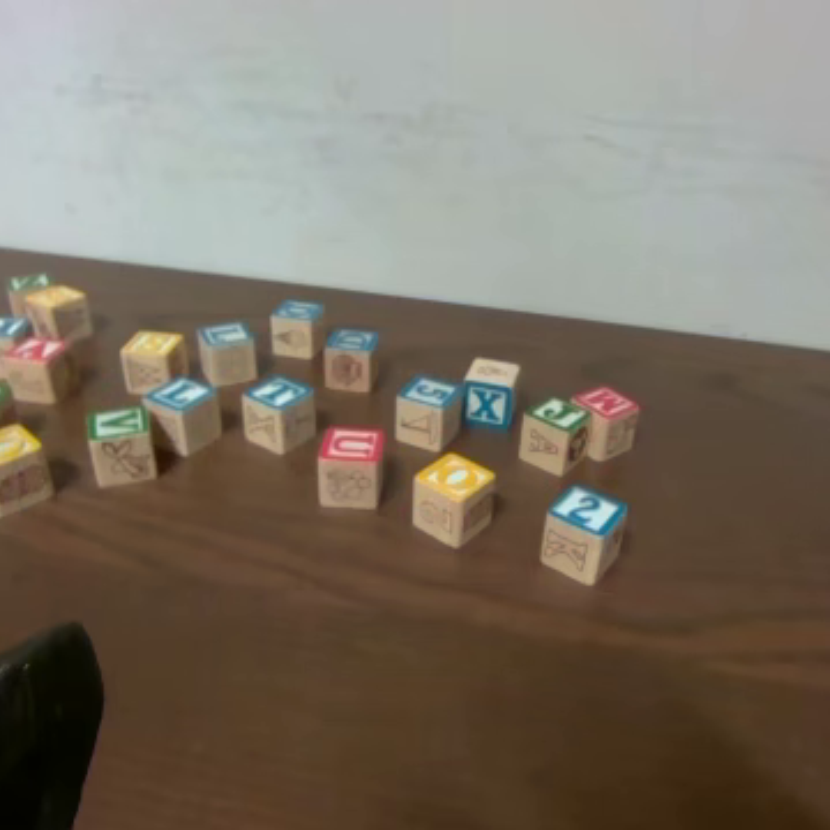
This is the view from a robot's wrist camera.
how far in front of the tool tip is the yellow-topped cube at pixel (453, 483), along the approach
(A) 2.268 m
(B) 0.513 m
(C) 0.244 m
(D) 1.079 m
(C)
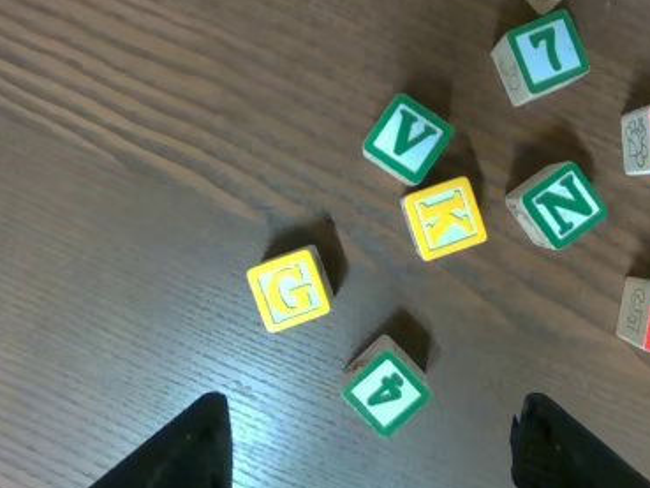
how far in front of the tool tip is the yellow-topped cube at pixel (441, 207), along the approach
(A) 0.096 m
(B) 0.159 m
(B)
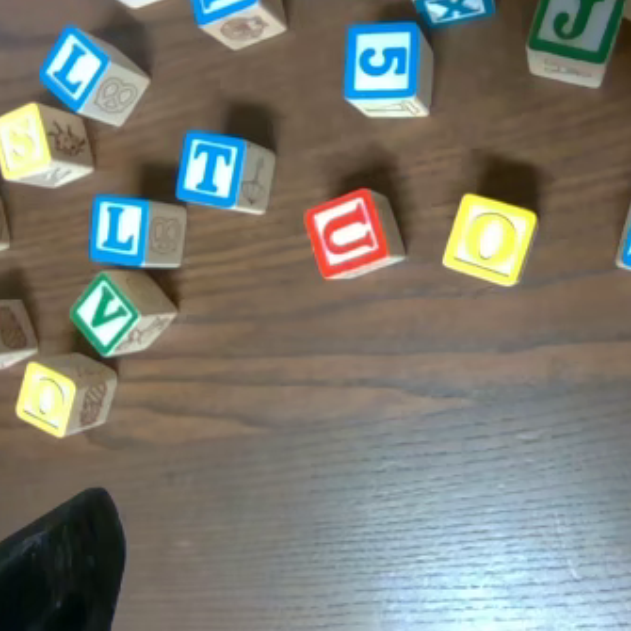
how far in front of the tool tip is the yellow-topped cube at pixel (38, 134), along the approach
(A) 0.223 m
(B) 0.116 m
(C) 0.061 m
(A)
